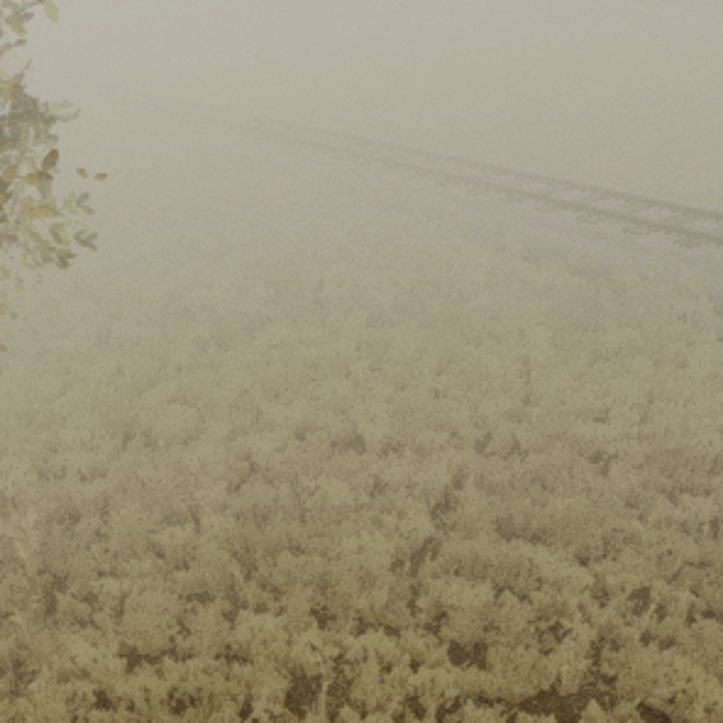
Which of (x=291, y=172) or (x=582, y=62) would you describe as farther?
(x=582, y=62)

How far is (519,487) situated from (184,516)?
446cm

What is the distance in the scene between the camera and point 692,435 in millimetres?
11660

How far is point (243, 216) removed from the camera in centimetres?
2099

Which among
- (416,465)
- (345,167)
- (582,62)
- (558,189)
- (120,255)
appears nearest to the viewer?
(416,465)

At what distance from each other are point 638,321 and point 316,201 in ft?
33.4

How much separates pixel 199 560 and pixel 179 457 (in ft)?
7.94

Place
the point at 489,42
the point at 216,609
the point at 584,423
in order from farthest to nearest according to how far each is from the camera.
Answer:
the point at 489,42, the point at 584,423, the point at 216,609

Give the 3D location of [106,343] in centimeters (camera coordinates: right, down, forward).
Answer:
(-510, -36, 1508)

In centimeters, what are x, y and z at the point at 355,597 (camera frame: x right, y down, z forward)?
(-9, 256, 829)

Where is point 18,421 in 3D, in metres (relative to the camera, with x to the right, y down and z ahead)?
(-5.71, 0.97, 12.19)

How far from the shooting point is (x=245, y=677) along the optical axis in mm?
7482

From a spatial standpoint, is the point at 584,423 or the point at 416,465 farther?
the point at 584,423

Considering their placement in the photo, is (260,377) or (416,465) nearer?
(416,465)

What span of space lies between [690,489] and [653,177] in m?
15.5

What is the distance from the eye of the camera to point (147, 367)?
13480mm

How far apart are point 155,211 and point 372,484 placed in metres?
15.6

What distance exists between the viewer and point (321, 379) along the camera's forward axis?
45.4 feet

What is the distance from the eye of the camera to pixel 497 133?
31196 millimetres

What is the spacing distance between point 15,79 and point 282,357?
8.69m

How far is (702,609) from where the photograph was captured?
900 cm

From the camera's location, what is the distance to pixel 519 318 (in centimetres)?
1579
